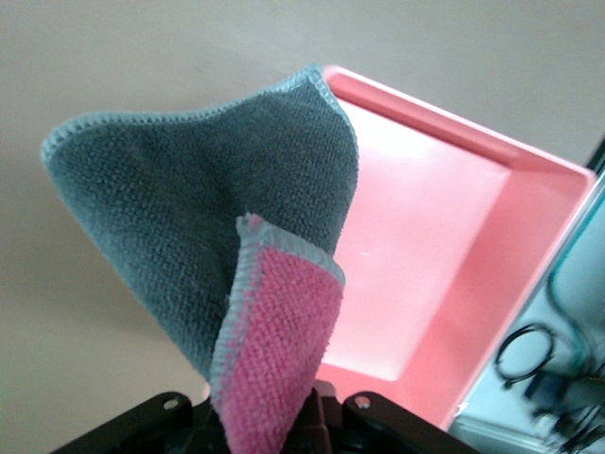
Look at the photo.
- Looking at this photo, is the surface at (477, 201) farther from the camera than the surface at (158, 70)? (yes/no)
- Yes.
- Locate the cloth and estimate the distance from the camera (millimeters).
- (189, 218), 157 mm
- Is the surface at (196, 163) more than 400 mm from where the picture was taken? (yes/no)
- No.
- Where in the image can you see the bin?
- (443, 255)
